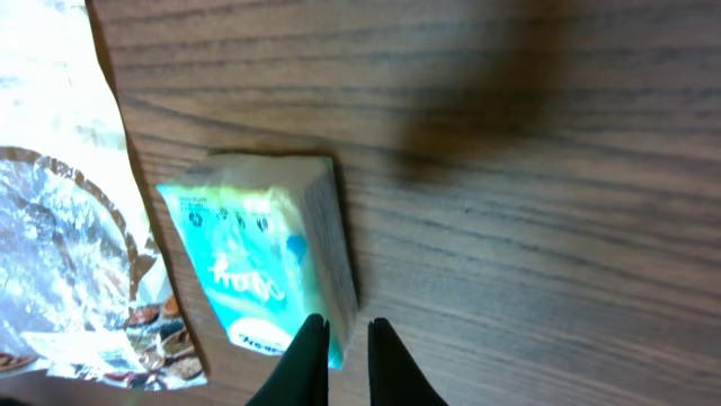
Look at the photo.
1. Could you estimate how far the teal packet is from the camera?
10.1 centimetres
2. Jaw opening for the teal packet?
5.2 centimetres
